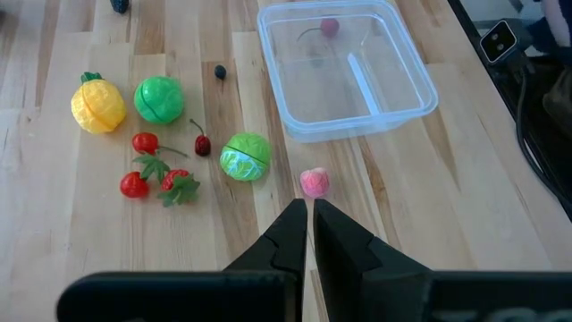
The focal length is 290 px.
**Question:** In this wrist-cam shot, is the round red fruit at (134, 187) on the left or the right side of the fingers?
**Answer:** left

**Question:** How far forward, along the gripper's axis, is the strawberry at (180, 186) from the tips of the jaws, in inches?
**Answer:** 6 in

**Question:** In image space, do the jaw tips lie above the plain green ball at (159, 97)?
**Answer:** no

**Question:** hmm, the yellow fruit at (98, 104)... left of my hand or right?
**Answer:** left

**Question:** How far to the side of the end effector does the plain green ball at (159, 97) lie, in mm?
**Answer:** 145 mm left

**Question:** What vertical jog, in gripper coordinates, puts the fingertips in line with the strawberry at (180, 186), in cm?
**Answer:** 6 cm down

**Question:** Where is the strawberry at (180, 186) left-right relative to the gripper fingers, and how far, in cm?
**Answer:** 12 cm left

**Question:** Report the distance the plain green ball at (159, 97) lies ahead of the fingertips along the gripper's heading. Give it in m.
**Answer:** 0.21 m

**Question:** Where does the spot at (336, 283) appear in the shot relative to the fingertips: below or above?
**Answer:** below

